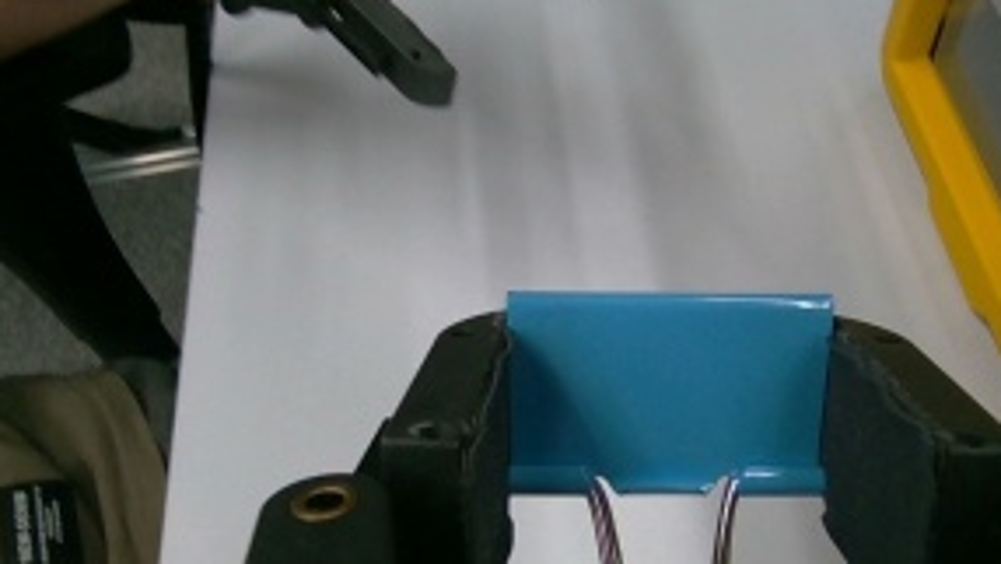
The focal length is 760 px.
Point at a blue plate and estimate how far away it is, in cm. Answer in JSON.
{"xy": [663, 387], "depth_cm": 8.8}
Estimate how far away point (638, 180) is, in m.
0.34
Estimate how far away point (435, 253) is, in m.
0.33
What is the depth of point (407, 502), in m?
0.06
